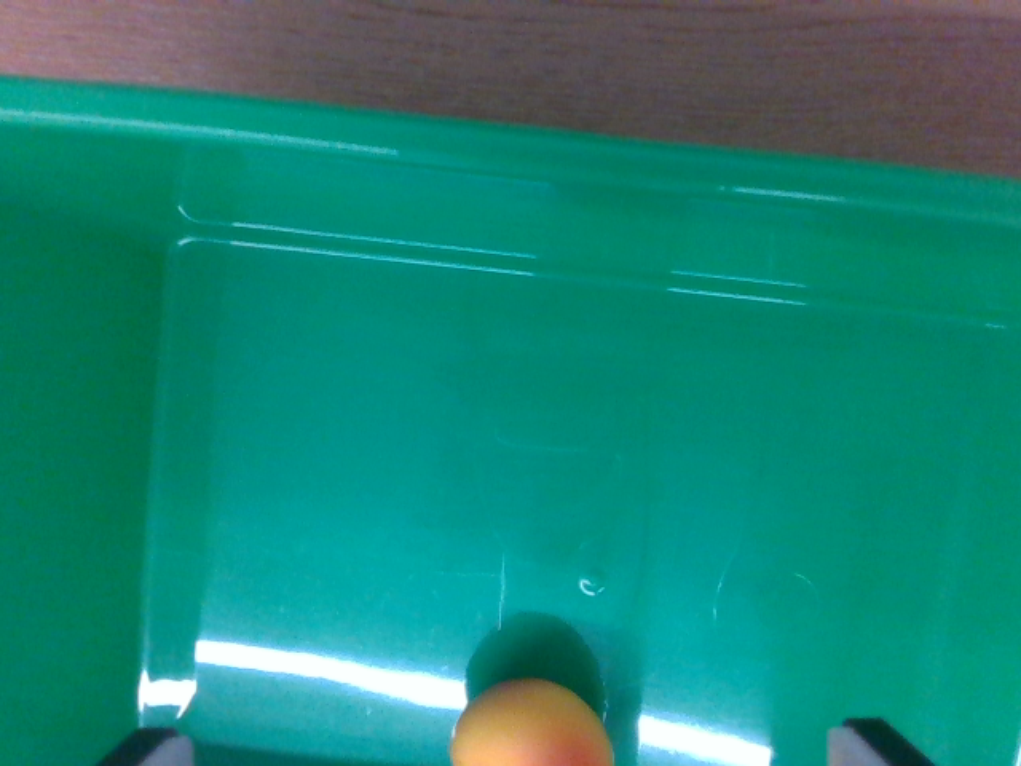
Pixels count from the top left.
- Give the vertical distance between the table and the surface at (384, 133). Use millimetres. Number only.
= 130
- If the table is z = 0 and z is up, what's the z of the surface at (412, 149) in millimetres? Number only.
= 130
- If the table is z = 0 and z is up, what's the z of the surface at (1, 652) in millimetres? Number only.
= 76
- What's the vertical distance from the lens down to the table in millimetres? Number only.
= 367
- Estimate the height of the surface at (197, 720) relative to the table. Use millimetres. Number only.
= 0
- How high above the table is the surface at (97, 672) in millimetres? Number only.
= 25
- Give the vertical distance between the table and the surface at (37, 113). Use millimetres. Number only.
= 126
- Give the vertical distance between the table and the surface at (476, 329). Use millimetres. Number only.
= 0
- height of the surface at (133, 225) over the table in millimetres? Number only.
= 26
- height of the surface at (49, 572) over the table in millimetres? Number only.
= 55
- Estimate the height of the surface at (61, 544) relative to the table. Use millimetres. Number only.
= 50
